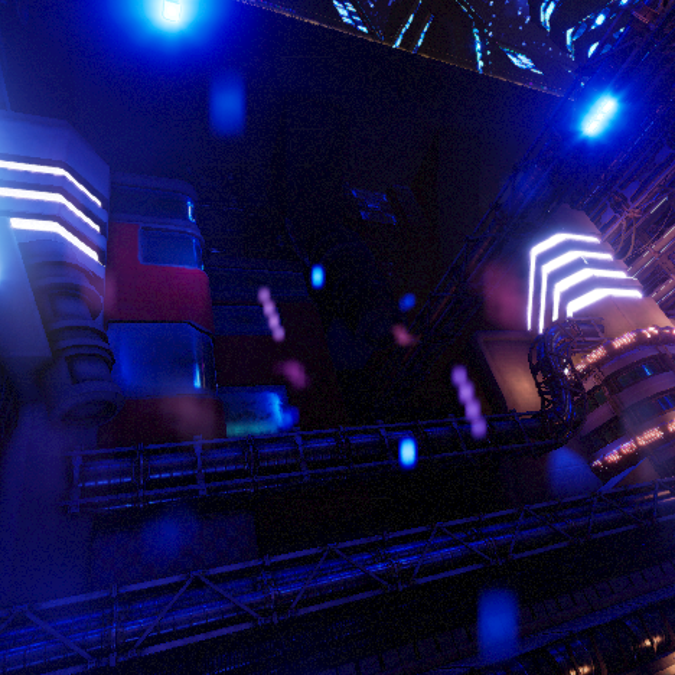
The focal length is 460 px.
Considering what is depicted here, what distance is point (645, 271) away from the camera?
55.8 m

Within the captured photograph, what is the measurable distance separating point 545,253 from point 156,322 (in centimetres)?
3714

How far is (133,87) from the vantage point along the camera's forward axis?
5738 centimetres

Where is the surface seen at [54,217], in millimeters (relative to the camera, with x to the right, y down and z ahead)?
(-16069, -6839, 27239)

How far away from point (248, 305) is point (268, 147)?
37.6 metres

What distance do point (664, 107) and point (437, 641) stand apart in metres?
55.7

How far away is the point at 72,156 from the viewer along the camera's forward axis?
31.0 metres

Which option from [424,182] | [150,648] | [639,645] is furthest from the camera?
[424,182]

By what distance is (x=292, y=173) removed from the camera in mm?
64847

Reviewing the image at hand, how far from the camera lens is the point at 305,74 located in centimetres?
6348

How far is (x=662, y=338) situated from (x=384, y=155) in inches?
2034

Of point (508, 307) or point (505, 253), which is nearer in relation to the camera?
point (505, 253)

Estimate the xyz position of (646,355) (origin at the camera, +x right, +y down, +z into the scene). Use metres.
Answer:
(25.28, 1.46, 36.55)

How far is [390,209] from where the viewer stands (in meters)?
78.0

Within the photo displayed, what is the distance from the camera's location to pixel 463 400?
45.3m

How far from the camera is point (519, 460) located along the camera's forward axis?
3690 cm

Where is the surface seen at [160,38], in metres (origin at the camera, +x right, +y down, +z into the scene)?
(-20.76, -35.39, 56.74)

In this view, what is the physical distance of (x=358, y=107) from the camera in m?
68.1

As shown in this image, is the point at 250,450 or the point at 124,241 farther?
the point at 124,241

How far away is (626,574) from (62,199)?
3815 centimetres

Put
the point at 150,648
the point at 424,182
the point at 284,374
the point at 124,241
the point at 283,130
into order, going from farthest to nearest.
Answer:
the point at 424,182, the point at 283,130, the point at 284,374, the point at 124,241, the point at 150,648

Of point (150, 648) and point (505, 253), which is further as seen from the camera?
point (505, 253)

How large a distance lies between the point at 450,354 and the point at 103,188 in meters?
52.0
